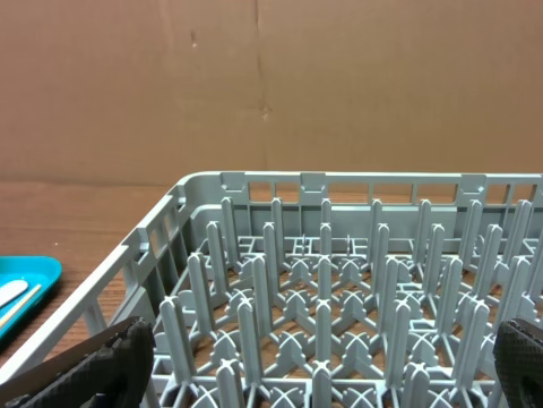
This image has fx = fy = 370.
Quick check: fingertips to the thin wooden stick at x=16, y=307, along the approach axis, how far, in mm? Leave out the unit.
208

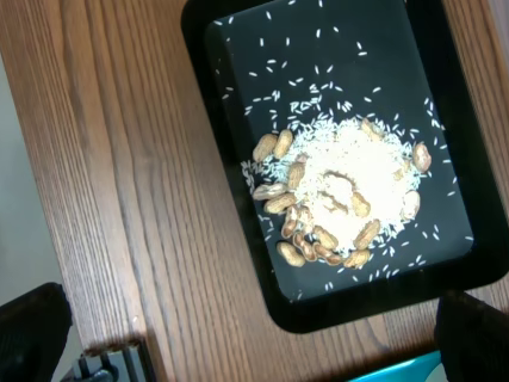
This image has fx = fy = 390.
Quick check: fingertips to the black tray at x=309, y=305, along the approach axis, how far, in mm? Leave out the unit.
172

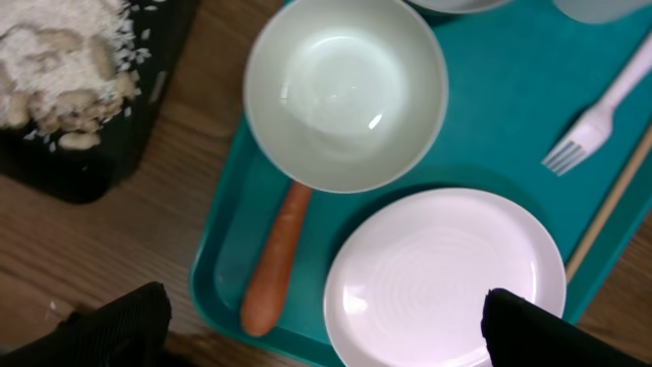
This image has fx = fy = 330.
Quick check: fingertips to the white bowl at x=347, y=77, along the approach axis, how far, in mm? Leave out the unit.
173

